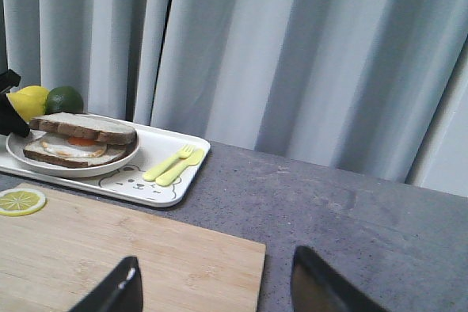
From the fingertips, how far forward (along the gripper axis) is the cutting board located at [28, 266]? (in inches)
8.9 in or so.
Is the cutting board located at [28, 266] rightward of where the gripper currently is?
no
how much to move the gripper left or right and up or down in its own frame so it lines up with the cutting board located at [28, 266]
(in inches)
It's 7.2 in to the left and 5.7 in down.
